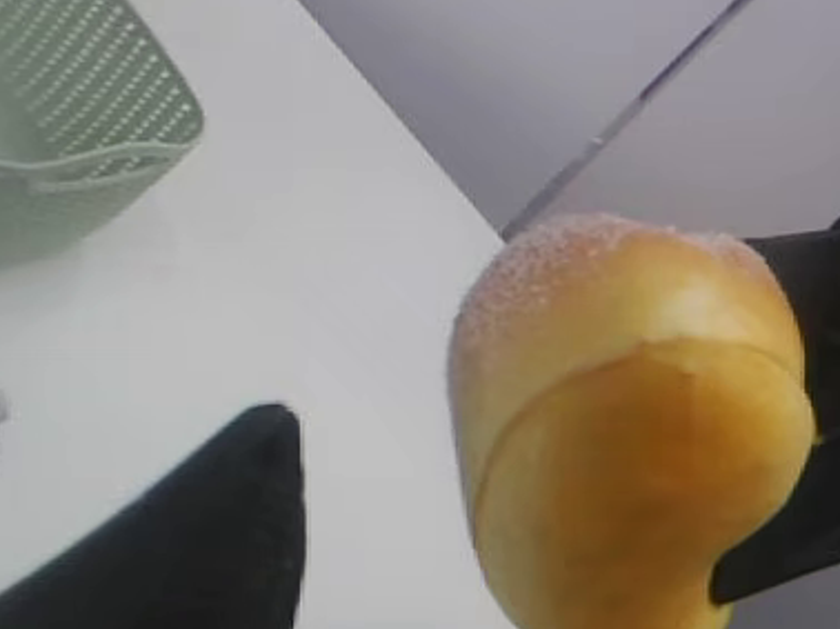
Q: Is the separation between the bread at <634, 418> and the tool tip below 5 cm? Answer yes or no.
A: Yes
